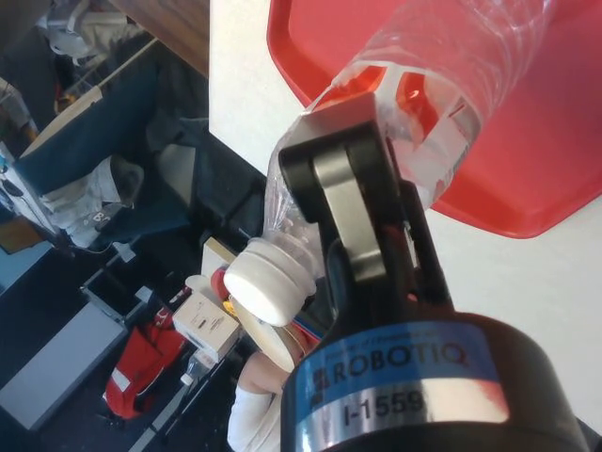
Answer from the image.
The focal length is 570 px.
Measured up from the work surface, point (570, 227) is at 0.0 centimetres.
